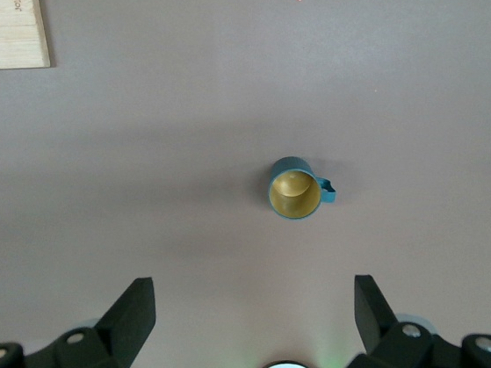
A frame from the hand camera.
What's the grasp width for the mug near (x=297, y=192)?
I'd estimate 8.9 centimeters.
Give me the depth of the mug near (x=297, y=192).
Roughly 59.6 centimeters.
